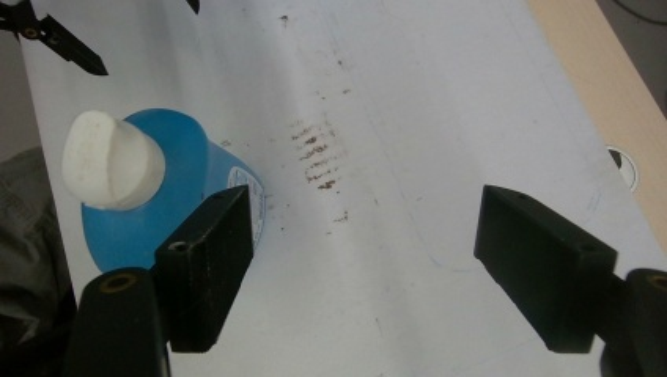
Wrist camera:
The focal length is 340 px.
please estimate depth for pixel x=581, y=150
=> 32.4 cm
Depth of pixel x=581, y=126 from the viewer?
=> 32.8 cm
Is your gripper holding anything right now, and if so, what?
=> No, nothing is held between the fingers.
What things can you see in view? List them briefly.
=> Blue bottle with white cap, stained white surface, black gripper fingers, dark fabric.
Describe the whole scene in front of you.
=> A blue bottle with a white cap stands on a white surface marked with brown smudges and specks. My black gripper fingers are open above the surface, and a light wood-coloured edge runs along the right. Dark, olive-grey fabric is visible at the left, and a pointed black object pokes in at the upper left.
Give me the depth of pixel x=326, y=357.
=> 28.5 cm
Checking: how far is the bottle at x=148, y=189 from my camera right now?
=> 13.0 cm
